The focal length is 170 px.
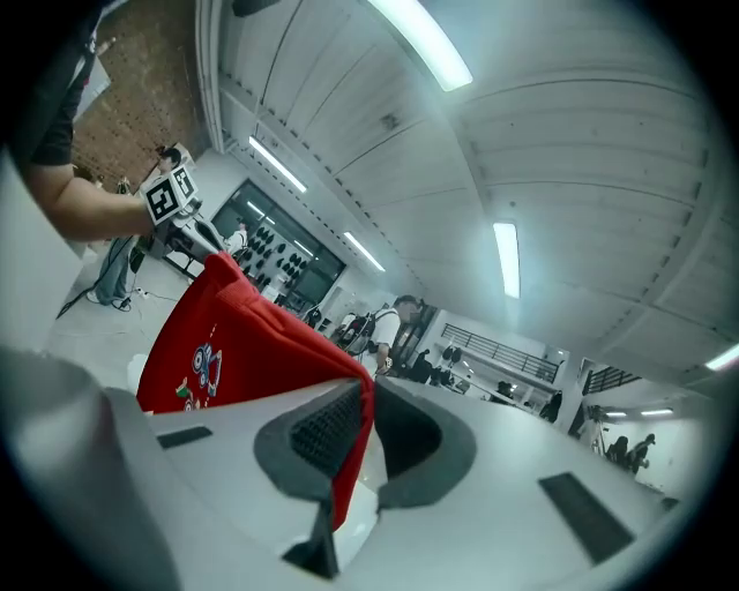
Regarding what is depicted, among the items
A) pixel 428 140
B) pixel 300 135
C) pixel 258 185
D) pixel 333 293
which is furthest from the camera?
pixel 333 293

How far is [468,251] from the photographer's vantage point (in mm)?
2186

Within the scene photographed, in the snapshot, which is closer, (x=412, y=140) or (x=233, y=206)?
(x=412, y=140)

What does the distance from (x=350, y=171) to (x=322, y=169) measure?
51.1cm

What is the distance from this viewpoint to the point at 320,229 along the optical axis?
4420mm

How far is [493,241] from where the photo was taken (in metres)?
1.55

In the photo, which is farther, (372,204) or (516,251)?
(372,204)

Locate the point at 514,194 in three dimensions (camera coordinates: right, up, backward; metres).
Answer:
(1.287, 0.864, -1.139)

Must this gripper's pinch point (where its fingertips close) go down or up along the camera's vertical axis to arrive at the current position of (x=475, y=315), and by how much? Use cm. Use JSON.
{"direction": "down", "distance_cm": 49.3}

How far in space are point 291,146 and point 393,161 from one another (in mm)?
1513

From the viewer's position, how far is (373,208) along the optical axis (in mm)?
2585

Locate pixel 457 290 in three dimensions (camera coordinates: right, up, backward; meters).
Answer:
(1.838, 0.050, -3.322)

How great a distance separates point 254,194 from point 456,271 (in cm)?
480.1

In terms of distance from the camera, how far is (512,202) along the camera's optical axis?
1.22 metres

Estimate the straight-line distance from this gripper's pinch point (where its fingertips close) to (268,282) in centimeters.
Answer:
481.4

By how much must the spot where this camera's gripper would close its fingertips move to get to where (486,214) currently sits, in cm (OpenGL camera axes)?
(111.6, 78.7, -125.3)

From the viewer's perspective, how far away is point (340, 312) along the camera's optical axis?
480.0 cm

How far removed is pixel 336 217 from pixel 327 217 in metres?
0.40

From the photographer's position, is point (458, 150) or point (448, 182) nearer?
point (458, 150)

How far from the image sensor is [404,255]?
340.0 centimetres

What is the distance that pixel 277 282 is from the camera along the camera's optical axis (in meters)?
3.86

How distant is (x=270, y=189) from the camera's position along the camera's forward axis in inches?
139.49

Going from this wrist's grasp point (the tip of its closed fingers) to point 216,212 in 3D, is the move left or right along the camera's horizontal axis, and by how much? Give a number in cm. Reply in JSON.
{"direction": "left", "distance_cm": 336.7}

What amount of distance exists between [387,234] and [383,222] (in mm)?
336

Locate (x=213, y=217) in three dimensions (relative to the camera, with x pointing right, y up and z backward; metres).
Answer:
(-3.447, 1.679, -2.943)

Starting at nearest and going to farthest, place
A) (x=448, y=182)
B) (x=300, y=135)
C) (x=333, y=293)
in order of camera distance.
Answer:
(x=448, y=182) → (x=300, y=135) → (x=333, y=293)

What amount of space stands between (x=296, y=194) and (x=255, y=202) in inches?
42.58
